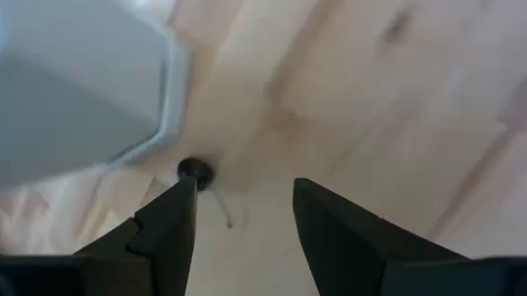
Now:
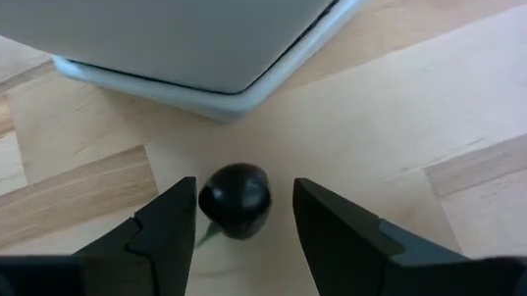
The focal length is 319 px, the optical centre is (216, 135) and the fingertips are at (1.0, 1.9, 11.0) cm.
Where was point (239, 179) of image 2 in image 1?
[189, 164]
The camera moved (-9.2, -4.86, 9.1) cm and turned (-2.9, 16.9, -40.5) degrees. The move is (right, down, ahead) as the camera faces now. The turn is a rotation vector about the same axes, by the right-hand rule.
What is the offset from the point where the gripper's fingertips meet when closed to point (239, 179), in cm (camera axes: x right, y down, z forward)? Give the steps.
In image 1: (189, 164)
Lens distortion: small
With the camera's turn undone = (189, 164) rotated by (2.9, -16.9, 40.5) degrees = (89, 91)
Shift in x = 89 - 239 = -150 px
Pixels from centre = 89 - 216 = -127 px
Depth = (focal length * move right - pixels from centre * move ahead) / shift = (319 * (-9.2) - (-127) * 9.1) / (-150) = (-2934.8 - (-1155.7)) / (-150) = -1779.1 / (-150) = 11.9 cm
Right of the camera = (x - centre x) * depth / focal length = (239 - 216) * 11.9 / 319 = 0.9 cm
Down from the camera = (y - centre y) * depth / focal length = (179 - 135) * 11.9 / 319 = 1.6 cm
From the fingertips = (right, down, depth) - fingertips = (0.9, 1.6, 11.9) - (1.0, 1.9, 11.0) = (-0.1, -0.3, 0.9) cm
Between the fingers? maybe
